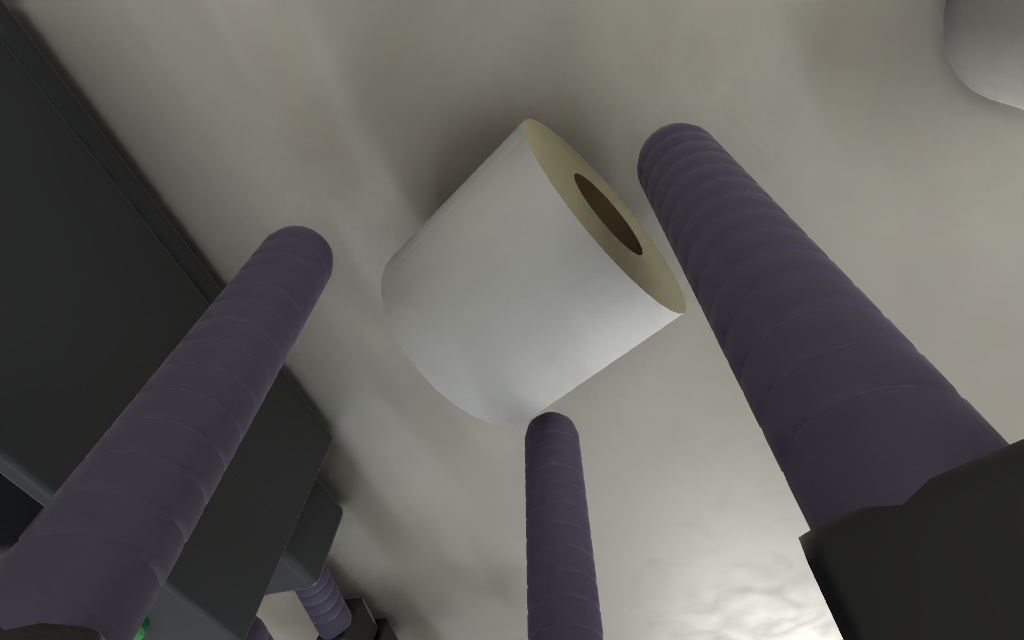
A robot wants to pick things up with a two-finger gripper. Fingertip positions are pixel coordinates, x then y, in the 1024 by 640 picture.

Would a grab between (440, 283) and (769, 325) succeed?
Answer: No

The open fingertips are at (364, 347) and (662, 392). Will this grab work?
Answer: No

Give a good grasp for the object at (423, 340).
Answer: [[359, 234], [706, 281]]

